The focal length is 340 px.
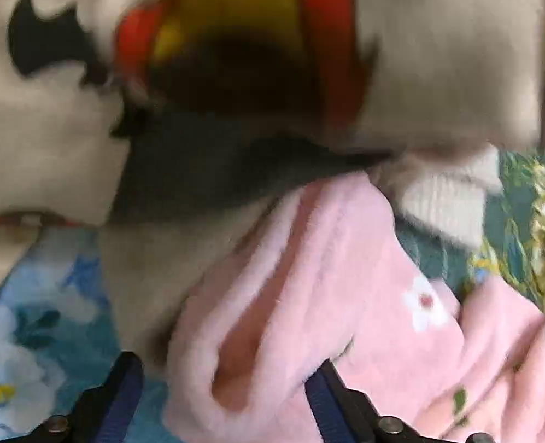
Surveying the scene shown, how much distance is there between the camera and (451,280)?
0.487 ft

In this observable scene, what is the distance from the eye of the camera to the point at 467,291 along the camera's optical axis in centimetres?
15.4

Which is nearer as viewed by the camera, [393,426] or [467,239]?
[393,426]

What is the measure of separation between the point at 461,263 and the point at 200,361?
5.27 inches

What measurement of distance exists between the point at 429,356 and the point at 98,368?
5.61 inches

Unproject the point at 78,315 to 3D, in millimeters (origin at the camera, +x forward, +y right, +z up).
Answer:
(102, -68, -33)

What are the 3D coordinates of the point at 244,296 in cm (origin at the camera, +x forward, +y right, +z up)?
(9.2, -0.8, -2.1)

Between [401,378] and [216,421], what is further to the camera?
[401,378]

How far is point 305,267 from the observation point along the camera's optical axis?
9.6cm

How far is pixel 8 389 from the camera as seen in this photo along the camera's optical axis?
92 millimetres

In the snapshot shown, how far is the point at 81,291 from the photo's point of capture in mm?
103

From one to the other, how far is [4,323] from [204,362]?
3.21 inches

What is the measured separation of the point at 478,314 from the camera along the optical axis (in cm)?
14.9

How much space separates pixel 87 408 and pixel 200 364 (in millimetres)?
34

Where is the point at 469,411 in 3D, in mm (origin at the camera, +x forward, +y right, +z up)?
(145, 118, -101)

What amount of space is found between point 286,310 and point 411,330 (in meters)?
0.07

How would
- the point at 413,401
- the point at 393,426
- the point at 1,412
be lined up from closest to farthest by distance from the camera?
1. the point at 393,426
2. the point at 1,412
3. the point at 413,401

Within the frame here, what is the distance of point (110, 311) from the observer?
10.7 centimetres

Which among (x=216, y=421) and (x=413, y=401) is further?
(x=413, y=401)

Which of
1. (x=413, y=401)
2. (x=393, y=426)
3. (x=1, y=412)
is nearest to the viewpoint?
(x=393, y=426)

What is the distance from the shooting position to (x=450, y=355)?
0.14 meters

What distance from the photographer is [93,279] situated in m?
0.10

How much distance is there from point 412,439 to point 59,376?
12.1 centimetres
